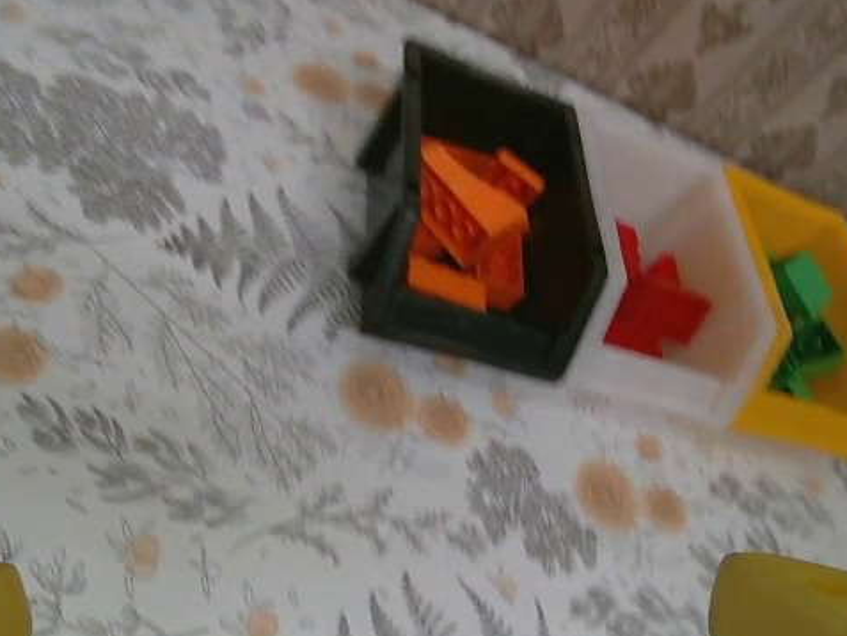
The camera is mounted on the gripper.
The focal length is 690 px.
The left-right offset of the black bin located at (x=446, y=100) with respect to the end effector is 0.05 m right.
Counting only the direction the gripper points, the black bin is ahead of the jaw tips by 0.38 m.
